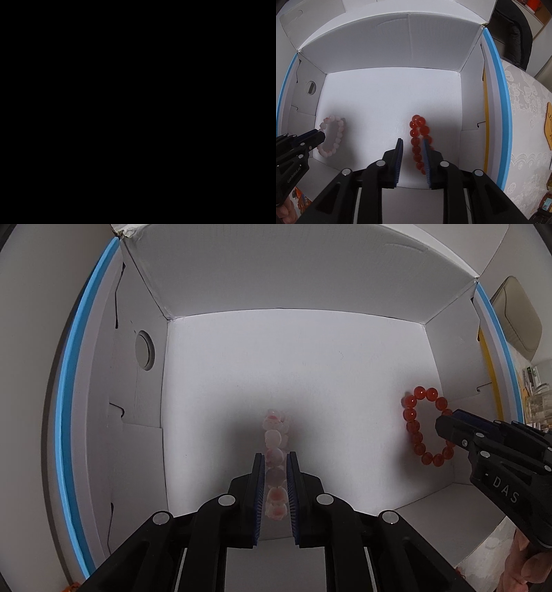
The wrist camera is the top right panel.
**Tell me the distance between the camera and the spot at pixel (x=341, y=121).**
18.8 cm

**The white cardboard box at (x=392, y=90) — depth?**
19.9 cm

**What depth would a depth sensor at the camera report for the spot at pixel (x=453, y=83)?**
19.7 cm

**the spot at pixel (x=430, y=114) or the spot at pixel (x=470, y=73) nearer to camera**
the spot at pixel (x=470, y=73)

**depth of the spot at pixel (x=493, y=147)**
8.0 cm

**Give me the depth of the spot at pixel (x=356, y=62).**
18.8 cm

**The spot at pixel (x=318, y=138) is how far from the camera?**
12.3 cm

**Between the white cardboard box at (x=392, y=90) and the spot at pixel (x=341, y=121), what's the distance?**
11.9 cm

